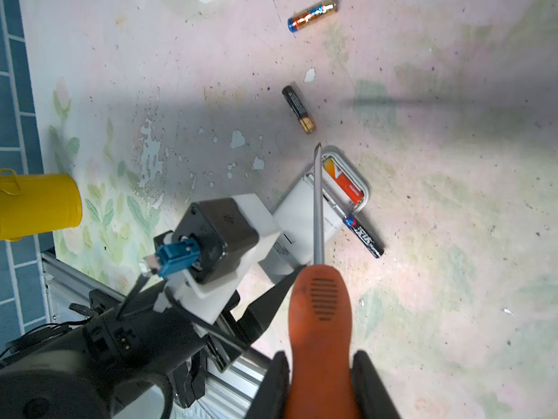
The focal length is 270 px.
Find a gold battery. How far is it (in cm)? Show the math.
Location: (313, 14)
Opposite edges: (288, 26), (339, 1)
Span in the image = √((339 - 288)² + (26 - 1)²) = 57 px
Real span ≈ 4.5 cm
Distance from the camera = focal length × real span / span in the image = 270 × 4.5 / 57 = 21.3 cm
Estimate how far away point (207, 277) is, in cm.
13.5
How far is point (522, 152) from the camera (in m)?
0.18
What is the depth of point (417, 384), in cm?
23.7
